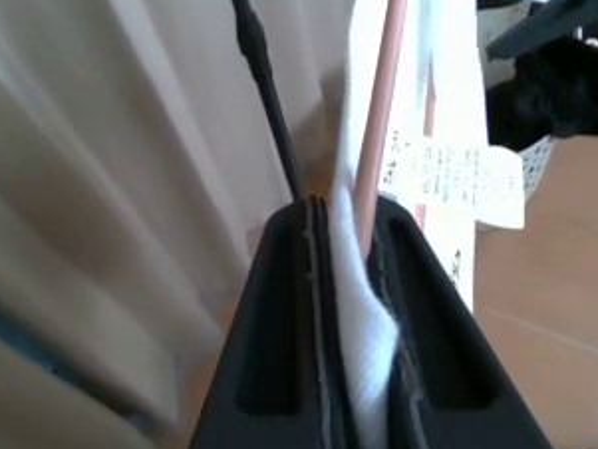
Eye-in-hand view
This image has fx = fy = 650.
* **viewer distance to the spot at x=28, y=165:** 2.9 ft
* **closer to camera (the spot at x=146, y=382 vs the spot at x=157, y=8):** the spot at x=157, y=8
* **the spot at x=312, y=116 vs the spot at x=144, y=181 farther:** the spot at x=312, y=116
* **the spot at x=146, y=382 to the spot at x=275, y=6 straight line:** 2.6 ft
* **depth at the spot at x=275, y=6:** 4.0 ft
